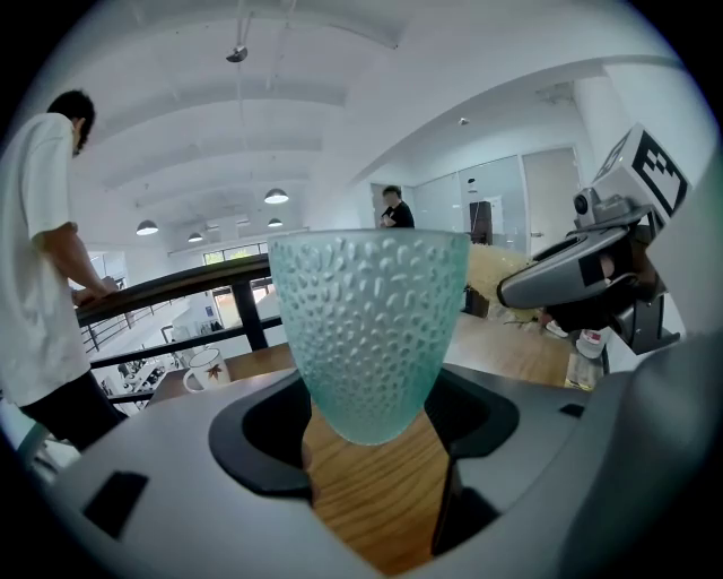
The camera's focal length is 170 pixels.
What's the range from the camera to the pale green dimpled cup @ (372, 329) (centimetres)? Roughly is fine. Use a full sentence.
In camera coordinates, the pale green dimpled cup @ (372, 329) has a depth of 6 centimetres.

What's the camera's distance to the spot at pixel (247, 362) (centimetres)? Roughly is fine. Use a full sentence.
The range from the camera to the spot at pixel (247, 362) is 41 centimetres.

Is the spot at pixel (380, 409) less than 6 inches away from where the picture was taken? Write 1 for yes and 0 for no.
1

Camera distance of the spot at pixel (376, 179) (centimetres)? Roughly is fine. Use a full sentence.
The spot at pixel (376, 179) has a depth from the camera of 351 centimetres.

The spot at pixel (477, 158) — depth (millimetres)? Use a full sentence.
The distance between the lens and the spot at pixel (477, 158) is 2678 millimetres.

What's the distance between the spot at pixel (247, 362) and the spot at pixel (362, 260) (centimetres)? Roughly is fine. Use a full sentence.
The 3D distance between the spot at pixel (247, 362) and the spot at pixel (362, 260) comes to 53 centimetres.

